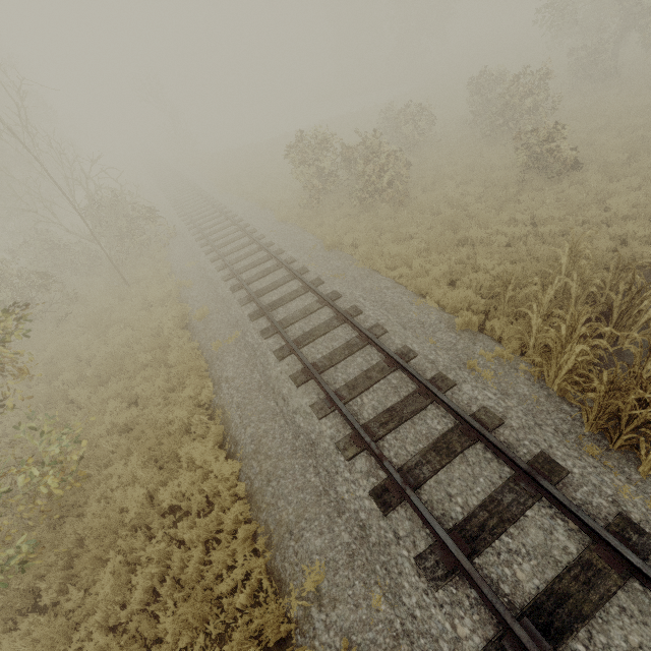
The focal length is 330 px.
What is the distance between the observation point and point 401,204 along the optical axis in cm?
1340

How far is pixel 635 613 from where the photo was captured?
3521mm

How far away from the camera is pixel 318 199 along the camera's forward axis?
1587cm

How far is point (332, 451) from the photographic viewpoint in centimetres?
580

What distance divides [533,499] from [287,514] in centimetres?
367

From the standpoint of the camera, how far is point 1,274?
11930 mm

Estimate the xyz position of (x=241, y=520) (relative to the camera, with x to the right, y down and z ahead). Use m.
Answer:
(-1.50, 3.47, 5.80)

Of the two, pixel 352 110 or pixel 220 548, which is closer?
pixel 220 548

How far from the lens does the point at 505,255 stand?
30.1ft

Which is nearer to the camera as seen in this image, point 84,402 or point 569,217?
point 84,402

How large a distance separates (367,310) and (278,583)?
19.2 ft

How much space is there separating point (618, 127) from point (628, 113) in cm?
141

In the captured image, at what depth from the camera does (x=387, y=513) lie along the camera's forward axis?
4.80 metres

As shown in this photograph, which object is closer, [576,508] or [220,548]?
[576,508]

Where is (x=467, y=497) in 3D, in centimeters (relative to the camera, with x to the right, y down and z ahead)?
(206, 251, 473)

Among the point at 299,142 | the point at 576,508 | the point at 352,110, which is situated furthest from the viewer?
the point at 352,110

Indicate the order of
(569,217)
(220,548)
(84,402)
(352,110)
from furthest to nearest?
(352,110) → (569,217) → (84,402) → (220,548)

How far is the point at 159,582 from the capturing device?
17.7ft

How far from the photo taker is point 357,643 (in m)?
4.00

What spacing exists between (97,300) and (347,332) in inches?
450

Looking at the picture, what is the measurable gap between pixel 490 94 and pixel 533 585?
880 inches
